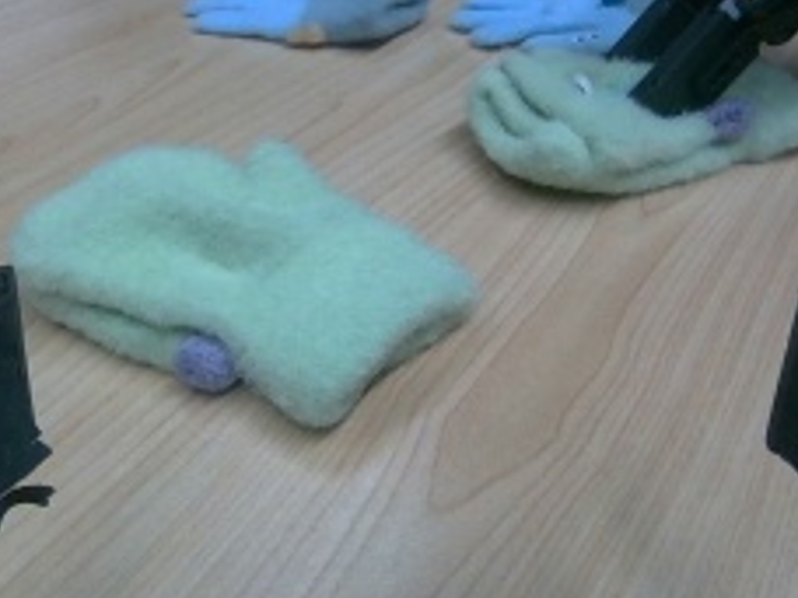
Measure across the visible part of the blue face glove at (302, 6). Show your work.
Real span: about 12.7 cm
Edge pixels: (187, 6), (425, 6)
Span in pixels = 425 - 187 = 238 px
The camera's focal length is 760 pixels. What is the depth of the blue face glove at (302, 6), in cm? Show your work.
Distance from the camera = focal length * real span / span in pixels = 760 * 12.7 / 238 = 40.6 cm
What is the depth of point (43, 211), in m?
0.204
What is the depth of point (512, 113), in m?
0.246
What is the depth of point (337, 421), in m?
0.171
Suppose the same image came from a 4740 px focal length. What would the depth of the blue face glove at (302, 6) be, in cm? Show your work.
Distance from the camera = focal length * real span / span in pixels = 4740 * 12.7 / 238 = 252.9 cm
